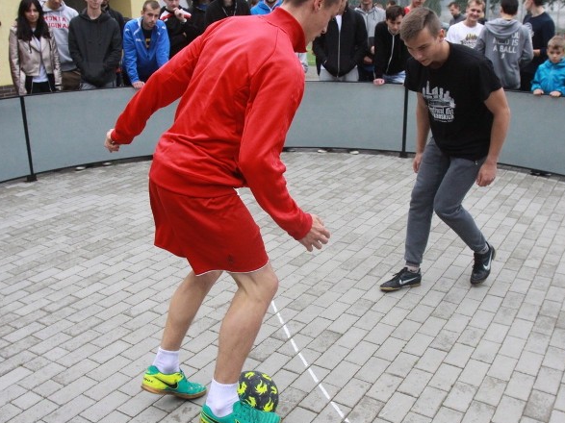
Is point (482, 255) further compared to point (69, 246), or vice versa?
point (69, 246)

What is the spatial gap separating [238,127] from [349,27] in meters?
6.01

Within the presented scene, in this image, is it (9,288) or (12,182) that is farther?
(12,182)

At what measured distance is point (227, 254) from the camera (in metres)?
2.69

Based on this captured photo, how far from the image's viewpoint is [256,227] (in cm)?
277

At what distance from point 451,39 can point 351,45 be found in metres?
1.29

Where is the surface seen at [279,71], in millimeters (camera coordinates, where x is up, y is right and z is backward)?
(539, -10, -2429)

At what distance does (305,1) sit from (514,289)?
276cm

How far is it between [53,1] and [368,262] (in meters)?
5.37

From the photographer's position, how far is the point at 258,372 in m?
3.19

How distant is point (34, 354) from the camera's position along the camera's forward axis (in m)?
3.72

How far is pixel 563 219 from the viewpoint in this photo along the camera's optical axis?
575 centimetres

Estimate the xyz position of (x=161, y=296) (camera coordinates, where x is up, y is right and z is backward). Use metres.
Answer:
(-0.58, -0.83, -4.39)

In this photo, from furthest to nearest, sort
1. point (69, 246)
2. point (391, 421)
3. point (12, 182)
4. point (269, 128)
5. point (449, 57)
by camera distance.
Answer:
point (12, 182) > point (69, 246) > point (449, 57) > point (391, 421) > point (269, 128)

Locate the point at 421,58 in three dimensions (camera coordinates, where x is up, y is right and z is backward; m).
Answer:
(0.93, 0.84, -3.77)

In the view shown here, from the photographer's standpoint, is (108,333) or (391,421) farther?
(108,333)

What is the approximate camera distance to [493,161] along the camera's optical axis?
13.0ft

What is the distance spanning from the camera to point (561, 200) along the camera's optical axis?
6285mm

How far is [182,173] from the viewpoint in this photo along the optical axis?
2605 millimetres

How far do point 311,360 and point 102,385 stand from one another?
3.69 feet

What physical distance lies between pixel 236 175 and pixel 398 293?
6.93 ft

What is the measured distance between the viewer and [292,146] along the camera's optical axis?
8.52 metres

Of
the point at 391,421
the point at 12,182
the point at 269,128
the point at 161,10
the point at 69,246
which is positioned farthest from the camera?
the point at 161,10
